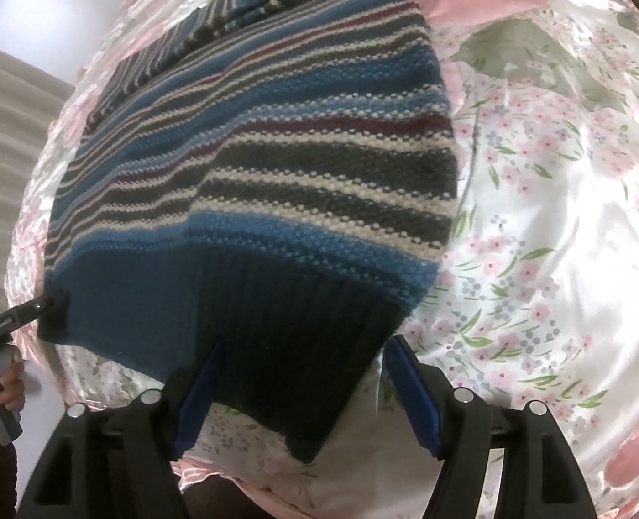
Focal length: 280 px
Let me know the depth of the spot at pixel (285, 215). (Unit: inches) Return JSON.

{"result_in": 5.1}

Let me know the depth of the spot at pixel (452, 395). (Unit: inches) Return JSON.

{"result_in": 2.8}

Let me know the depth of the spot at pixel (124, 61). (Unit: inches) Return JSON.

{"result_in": 13.4}

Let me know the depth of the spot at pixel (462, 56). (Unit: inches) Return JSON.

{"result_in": 4.4}

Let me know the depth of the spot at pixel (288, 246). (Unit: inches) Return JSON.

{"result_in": 4.9}

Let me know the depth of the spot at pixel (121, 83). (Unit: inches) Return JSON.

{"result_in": 12.9}

